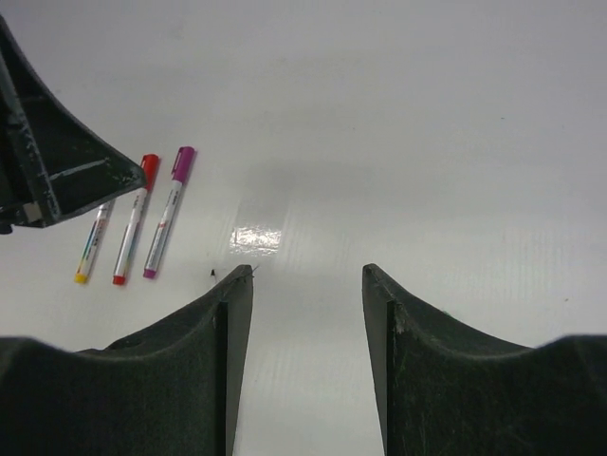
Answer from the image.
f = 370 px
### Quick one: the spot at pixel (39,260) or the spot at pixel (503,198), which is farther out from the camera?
the spot at pixel (39,260)

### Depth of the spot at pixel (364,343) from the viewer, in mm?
284 mm

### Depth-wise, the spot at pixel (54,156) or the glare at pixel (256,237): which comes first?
the spot at pixel (54,156)

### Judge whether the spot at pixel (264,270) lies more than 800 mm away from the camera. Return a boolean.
false

